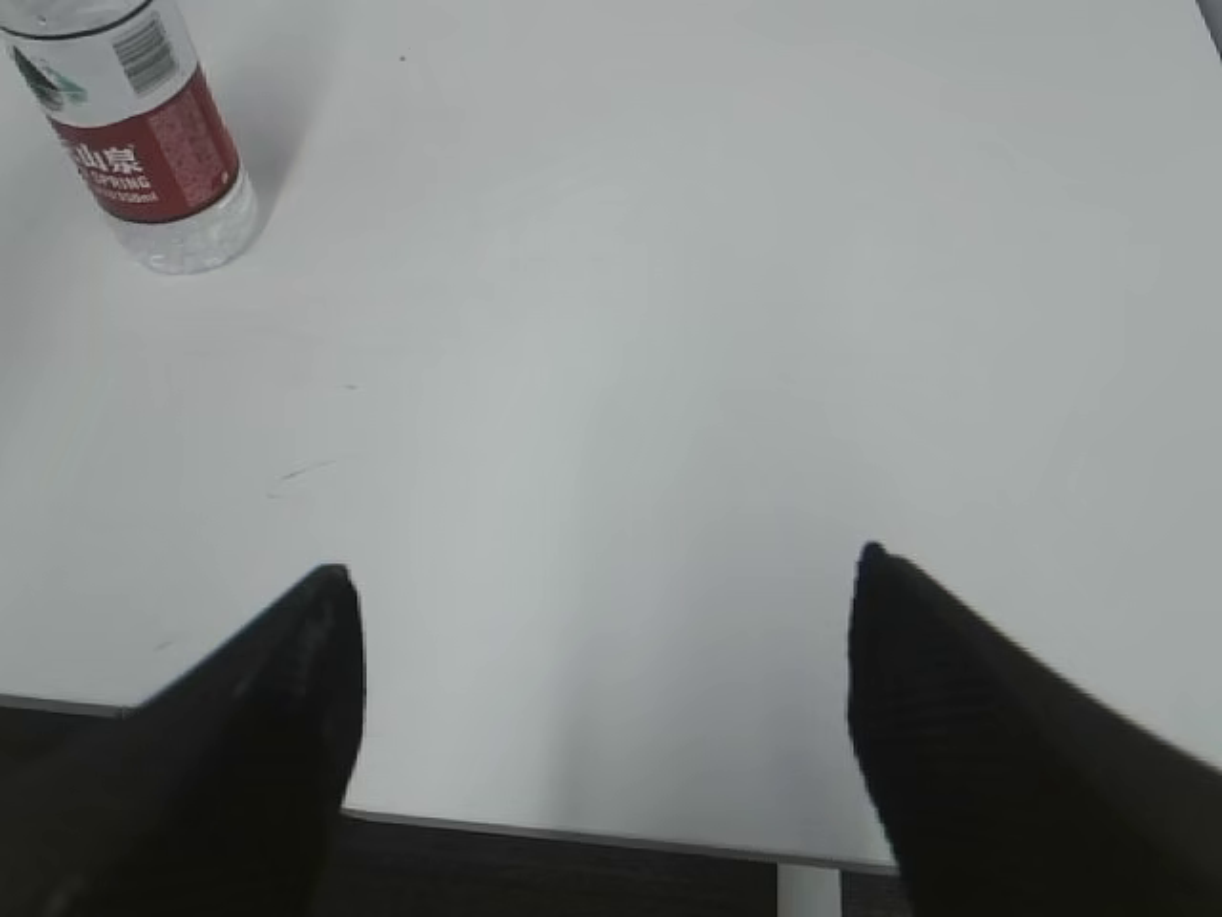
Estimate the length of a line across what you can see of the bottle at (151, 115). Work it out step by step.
Physical size ~ 5.9 cm
Endpoints: (66, 152), (210, 90)
Size in pixels = sqrt((210 - 66)**2 + (152 - 90)**2) = 157 px
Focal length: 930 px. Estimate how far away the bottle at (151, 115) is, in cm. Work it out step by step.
Depth = focal length * physical size / size in pixels = 930 * 5.9 / 157 = 34.9 cm
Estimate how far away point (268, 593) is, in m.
0.35
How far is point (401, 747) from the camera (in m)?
0.32
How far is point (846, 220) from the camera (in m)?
0.45
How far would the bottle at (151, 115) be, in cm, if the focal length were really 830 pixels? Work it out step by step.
Depth = focal length * physical size / size in pixels = 830 * 5.9 / 157 = 31.2 cm
